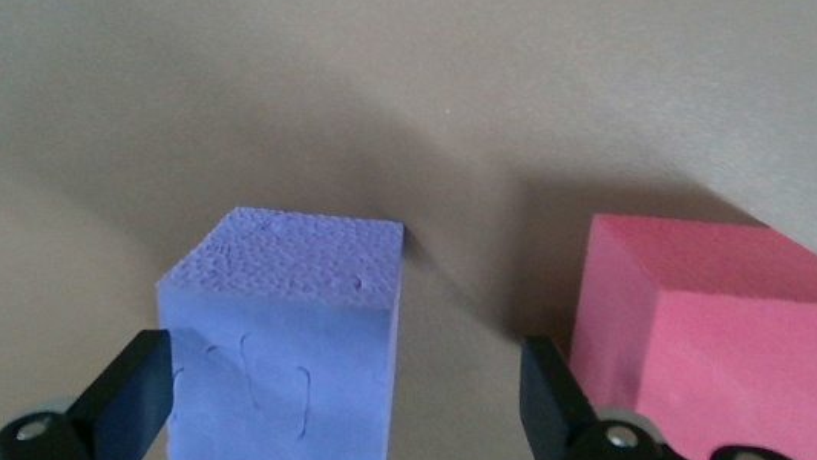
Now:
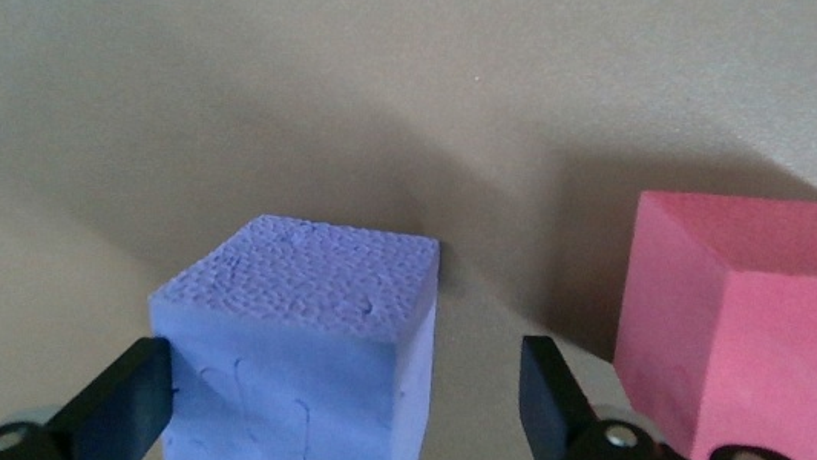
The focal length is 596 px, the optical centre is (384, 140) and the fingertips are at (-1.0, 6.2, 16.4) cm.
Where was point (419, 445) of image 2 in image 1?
[390, 410]
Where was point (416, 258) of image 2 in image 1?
[387, 239]
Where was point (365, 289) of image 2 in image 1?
[351, 267]
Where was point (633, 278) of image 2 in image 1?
[585, 290]
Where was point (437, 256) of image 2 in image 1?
[403, 239]
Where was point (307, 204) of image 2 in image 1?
[278, 197]
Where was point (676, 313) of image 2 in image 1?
[619, 324]
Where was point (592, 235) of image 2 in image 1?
[548, 249]
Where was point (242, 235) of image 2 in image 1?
[224, 226]
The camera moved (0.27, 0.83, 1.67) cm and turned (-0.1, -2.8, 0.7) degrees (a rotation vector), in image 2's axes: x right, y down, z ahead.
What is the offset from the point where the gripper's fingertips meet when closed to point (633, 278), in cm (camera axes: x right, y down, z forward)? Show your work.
Same point in image 1: (585, 290)
Lens distortion: small
With the camera's turn undone = (585, 290) rotated by (0.1, 2.8, -0.7) degrees = (620, 289)
Disparity in x = 620 − 633 = -13 px
Pixels from centre = 620 − 384 = 236 px
Depth = (focal length × move right − pixels from centre × move ahead) / disparity = (596 × 0.27 − 236 × 1.67) / (-13) = (160.92 − 394.12) / (-13) = -233.2 / (-13) = 17.9 cm
Right of the camera = (x − centre x) × depth / focal length = (633 − 384) × 17.9 / 596 = 7.5 cm
Down from the camera = (y − centre y) × depth / focal length = (278 − 140) × 17.9 / 596 = 4.1 cm
Offset = (right, down, depth) − fingertips = (7.5, 4.1, 17.9) − (-1.0, 6.2, 16.4) = (8.5, -2.1, 1.5) cm
Between the fingers? no
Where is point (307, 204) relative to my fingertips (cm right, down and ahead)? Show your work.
Same point in image 1: (278, 197)
Lens distortion: small
With the camera's turn undone = (278, 197) rotated by (0.1, 2.8, -0.7) degrees = (309, 197)
Disparity in y = 197 − 204 = -7 px, too small to triangulate
Depth ≈ 19.1 cm
Right of the camera = (x − centre x) × depth / focal length = (307 − 384) × 19.1 / 596 = -2.5 cm
Down from the camera = (y − centre y) × depth / focal length = (204 − 140) × 19.1 / 596 = 2.1 cm
Offset = (right, down, depth) − fingertips = (-2.5, 2.1, 19.1) − (-1.0, 6.2, 16.4) = (-1.5, -4.1, 2.7) cm
Between the fingers? no
